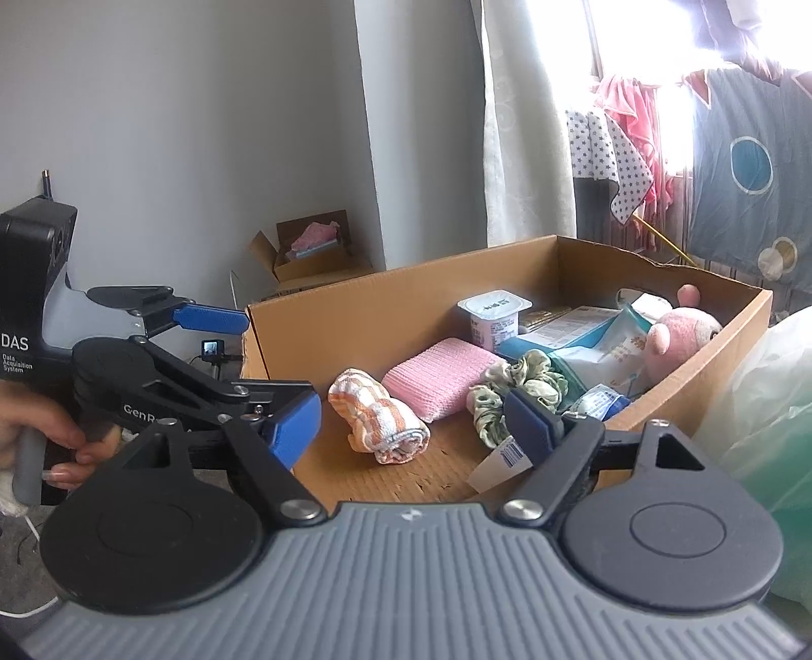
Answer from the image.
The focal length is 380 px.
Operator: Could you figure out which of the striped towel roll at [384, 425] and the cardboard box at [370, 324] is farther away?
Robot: the cardboard box
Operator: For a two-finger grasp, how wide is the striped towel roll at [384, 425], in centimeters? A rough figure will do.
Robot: 6cm
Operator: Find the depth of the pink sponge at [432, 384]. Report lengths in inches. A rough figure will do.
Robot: 14in
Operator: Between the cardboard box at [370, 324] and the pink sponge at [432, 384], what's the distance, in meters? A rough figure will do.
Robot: 0.09m
